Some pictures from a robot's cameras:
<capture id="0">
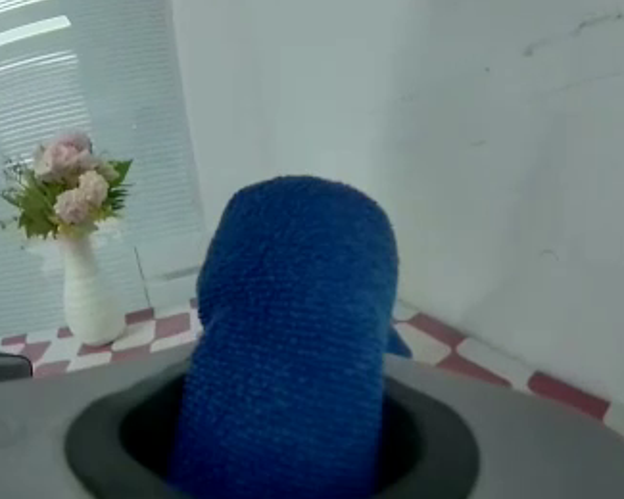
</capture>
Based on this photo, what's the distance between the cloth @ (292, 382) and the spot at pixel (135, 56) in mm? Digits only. 1030
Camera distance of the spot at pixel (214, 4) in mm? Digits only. 708
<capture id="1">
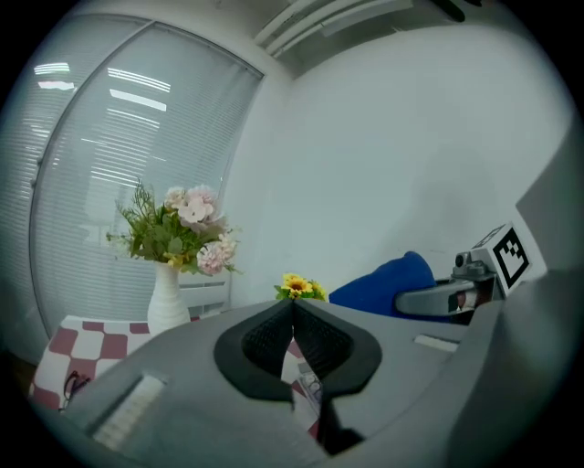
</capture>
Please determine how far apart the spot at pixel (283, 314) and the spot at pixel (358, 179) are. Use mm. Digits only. 536
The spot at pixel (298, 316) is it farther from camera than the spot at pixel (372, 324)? yes
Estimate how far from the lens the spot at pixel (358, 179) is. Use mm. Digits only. 476
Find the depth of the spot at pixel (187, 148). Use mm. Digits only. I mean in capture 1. 550
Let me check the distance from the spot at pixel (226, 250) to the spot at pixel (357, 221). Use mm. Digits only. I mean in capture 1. 429
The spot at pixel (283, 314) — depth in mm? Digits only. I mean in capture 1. 87
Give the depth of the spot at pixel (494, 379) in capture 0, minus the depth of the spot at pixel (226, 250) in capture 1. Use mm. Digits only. 60
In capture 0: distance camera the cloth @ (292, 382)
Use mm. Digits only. 68
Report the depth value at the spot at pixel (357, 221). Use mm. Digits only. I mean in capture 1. 464
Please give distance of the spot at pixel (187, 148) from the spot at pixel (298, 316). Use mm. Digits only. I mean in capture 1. 867
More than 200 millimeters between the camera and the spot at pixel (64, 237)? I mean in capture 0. yes
